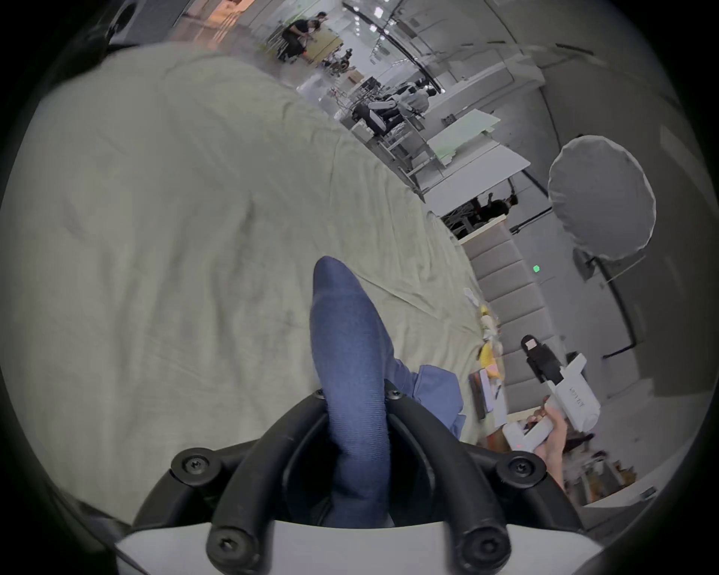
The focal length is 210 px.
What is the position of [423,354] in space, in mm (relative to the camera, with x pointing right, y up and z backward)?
(131, -135, -409)

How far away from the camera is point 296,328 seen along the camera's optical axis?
23.0 cm

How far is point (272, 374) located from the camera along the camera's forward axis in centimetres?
18.7

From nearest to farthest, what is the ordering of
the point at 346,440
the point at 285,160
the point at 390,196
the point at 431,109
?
the point at 346,440 → the point at 285,160 → the point at 390,196 → the point at 431,109

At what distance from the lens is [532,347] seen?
32.0 cm

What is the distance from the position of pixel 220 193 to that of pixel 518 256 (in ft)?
4.461

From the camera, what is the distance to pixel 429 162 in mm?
3688

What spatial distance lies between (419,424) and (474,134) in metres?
4.286

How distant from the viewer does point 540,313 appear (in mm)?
831

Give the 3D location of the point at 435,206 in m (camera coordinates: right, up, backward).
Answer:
(1.162, 1.259, -2.995)

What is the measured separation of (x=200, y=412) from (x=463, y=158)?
4225 mm

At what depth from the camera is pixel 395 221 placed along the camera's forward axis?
1.981 ft

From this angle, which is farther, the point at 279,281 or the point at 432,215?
the point at 432,215

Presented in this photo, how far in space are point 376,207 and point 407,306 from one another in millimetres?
281

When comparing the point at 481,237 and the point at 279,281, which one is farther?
the point at 481,237

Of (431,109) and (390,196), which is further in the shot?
(431,109)

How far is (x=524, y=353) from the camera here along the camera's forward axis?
2.731 feet

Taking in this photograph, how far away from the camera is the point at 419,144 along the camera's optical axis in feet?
14.490

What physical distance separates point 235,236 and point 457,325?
64.4 cm

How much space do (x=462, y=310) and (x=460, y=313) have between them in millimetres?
42

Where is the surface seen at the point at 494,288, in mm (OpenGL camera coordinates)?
(780, 2, -1074)

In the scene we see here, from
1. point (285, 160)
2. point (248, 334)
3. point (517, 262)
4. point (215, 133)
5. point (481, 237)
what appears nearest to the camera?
point (248, 334)

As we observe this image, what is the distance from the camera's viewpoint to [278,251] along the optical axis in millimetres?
254
